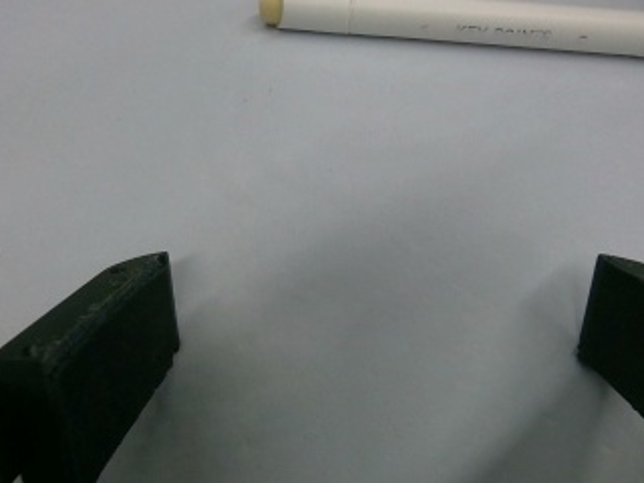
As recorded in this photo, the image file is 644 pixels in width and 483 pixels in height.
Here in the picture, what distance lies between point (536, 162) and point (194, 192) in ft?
0.310

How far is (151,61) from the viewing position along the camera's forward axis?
0.142m

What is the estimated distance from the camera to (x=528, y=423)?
0.296 feet

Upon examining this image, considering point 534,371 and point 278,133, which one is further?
point 278,133

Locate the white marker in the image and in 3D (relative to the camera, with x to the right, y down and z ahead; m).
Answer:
[506,27], at (0.056, -0.065, 0.129)

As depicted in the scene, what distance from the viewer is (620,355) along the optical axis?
0.074m

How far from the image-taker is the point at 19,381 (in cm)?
5.2

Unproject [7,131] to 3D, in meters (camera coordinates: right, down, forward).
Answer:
(-0.092, -0.032, 0.131)

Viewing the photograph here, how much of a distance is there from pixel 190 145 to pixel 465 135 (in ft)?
0.259

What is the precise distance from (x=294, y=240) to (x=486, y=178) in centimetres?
5.5

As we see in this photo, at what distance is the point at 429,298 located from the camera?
0.338 feet

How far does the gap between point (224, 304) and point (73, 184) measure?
0.057 meters

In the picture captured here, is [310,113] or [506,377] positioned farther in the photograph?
[310,113]

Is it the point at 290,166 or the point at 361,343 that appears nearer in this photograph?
the point at 361,343

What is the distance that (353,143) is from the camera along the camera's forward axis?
124 mm

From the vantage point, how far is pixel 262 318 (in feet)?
0.338

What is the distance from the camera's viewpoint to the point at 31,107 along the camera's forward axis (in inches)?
5.31

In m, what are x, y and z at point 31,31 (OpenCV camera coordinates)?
(-0.098, -0.071, 0.150)
